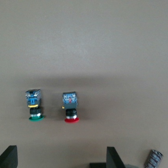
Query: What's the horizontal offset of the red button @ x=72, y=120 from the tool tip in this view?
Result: right 0.010 metres
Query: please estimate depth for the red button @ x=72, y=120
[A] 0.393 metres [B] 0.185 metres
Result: [A] 0.393 metres
